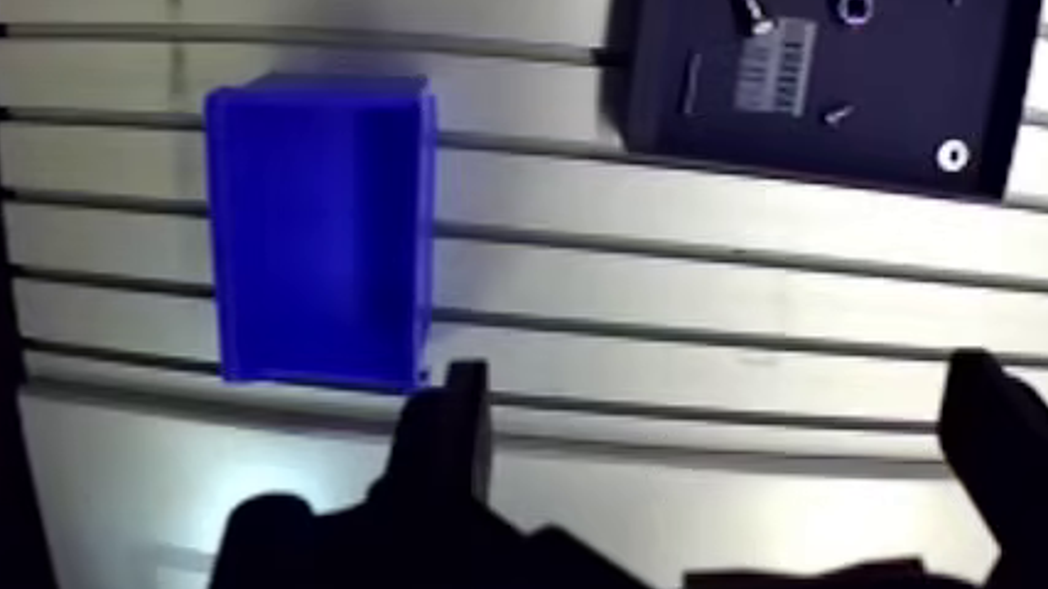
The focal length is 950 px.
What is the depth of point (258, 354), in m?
0.49
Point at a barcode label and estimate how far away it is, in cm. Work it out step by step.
Location: (774, 60)
Opposite edges: (767, 112), (781, 20)
Span in pixels = sqrt((781 - 767)^2 + (112 - 20)^2) = 93 px
True span: about 4.9 cm
Distance = focal length * true span / span in pixels = 950 * 4.9 / 93 = 50.1 cm
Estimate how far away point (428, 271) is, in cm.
47.9
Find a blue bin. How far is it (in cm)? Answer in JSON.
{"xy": [317, 141], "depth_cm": 48.6}
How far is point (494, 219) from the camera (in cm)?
50.6
